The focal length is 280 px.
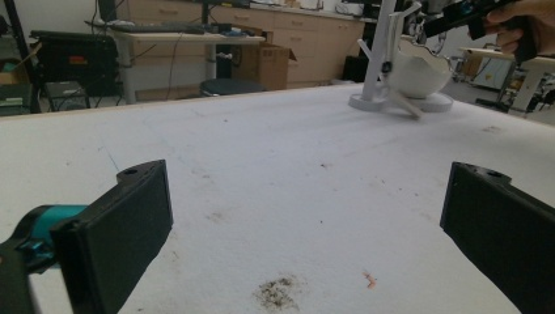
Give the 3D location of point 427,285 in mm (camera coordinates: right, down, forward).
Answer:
(85, 73, 158)

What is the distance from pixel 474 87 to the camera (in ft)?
12.00

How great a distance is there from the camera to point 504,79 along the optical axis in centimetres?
330.9

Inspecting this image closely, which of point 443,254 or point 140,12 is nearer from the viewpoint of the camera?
point 443,254

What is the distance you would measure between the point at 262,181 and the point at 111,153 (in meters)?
0.14

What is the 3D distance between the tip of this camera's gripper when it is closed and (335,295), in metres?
0.08

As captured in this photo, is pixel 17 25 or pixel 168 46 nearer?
pixel 168 46

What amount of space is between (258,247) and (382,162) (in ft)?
0.61

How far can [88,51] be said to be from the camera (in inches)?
80.06

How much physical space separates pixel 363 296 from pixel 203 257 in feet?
0.29

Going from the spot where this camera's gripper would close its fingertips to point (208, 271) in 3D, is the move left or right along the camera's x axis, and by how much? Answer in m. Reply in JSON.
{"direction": "left", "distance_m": 0.047}

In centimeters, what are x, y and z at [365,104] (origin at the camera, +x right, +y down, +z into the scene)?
(15.0, -8.7, 47.5)

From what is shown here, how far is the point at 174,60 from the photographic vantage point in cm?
176.6

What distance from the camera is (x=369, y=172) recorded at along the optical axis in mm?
278

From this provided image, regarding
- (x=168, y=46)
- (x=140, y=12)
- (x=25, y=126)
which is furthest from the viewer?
(x=140, y=12)

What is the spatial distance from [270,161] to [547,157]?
14.67 inches

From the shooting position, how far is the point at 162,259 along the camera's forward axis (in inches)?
6.08

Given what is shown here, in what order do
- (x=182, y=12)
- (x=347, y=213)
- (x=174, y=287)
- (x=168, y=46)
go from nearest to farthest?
1. (x=174, y=287)
2. (x=347, y=213)
3. (x=168, y=46)
4. (x=182, y=12)

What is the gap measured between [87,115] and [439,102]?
0.56 metres

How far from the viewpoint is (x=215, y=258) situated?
0.16 metres

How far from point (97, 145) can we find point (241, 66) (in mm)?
2168

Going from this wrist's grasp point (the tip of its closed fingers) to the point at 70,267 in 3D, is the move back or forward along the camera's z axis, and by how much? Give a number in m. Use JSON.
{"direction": "back", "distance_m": 0.060}

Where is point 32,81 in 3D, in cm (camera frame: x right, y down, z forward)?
(-167.6, -51.0, 192.9)

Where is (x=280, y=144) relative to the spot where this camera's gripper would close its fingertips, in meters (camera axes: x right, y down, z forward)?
(-0.006, -0.019, 0.204)

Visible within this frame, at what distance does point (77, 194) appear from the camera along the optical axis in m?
0.20

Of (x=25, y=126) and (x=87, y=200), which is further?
(x=25, y=126)

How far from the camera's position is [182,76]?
1839 mm
